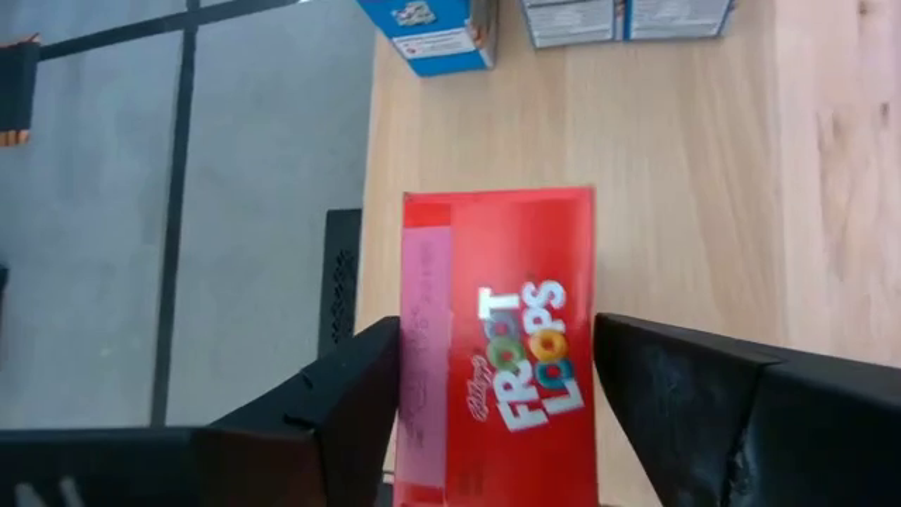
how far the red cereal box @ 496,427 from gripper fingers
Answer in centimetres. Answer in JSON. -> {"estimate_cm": 2.2}
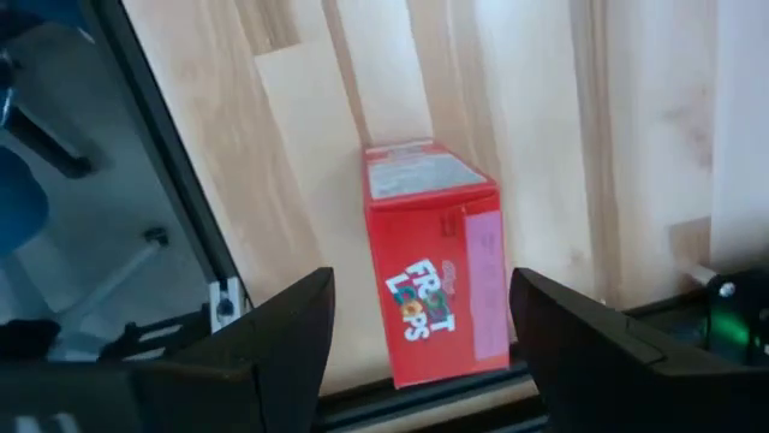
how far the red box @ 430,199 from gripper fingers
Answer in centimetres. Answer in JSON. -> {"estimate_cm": 2.6}
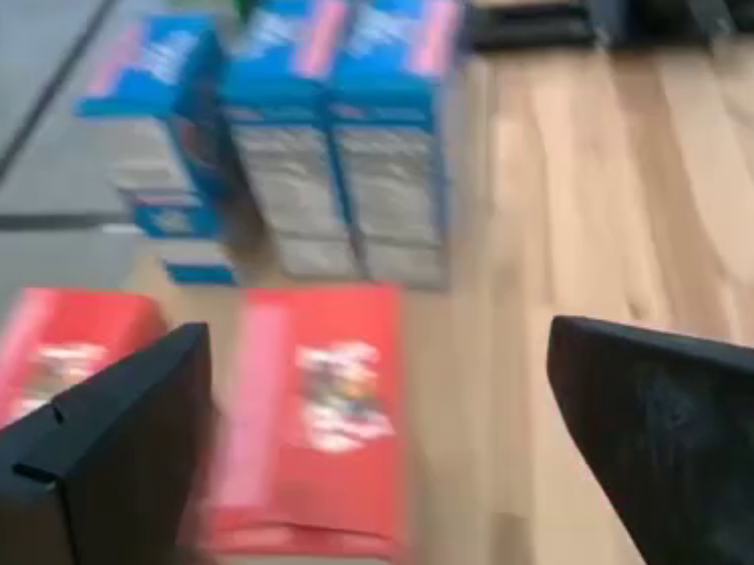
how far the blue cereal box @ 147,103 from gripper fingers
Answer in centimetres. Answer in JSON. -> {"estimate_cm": 19.0}
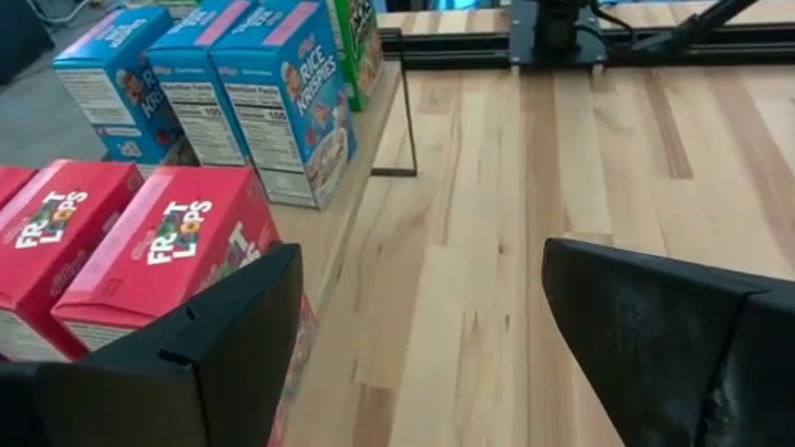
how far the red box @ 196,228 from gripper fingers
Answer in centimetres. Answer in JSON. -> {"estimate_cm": 9.7}
